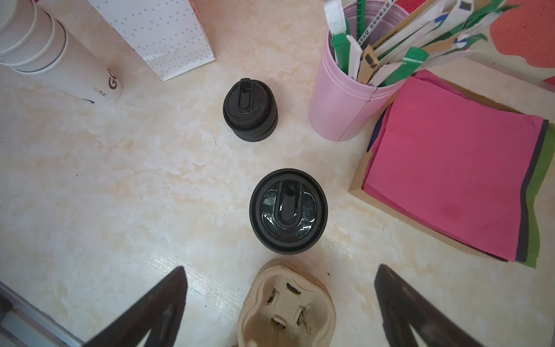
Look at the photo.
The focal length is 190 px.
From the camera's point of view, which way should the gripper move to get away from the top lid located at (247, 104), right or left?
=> Right
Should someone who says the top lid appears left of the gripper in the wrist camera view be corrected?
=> No
